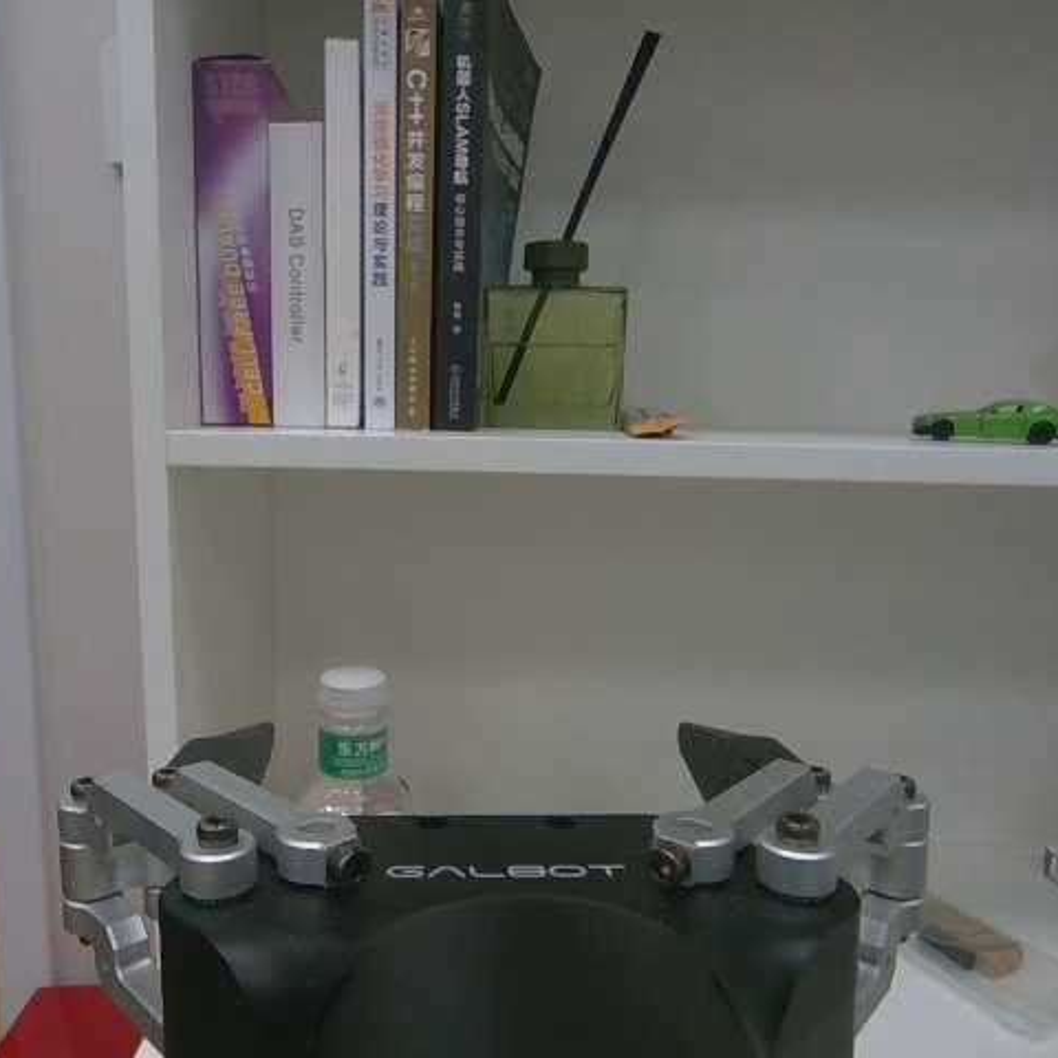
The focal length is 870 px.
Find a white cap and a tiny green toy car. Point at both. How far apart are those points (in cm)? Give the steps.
White cap: pixel (353, 693), depth ≈ 49.8 cm
Tiny green toy car: pixel (1010, 419), depth ≈ 49.2 cm
Gap in the image plane ≈ 40.6 cm
Depth gap = 49.8 − 49.2 = 0.6 cm
Straight-line distance = √(gap in the image plane² + depth gap²) = √(40.6² + 0.6²) = 40.6 cm
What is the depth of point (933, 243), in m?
0.649
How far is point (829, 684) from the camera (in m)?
0.713
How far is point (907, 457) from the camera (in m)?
0.442
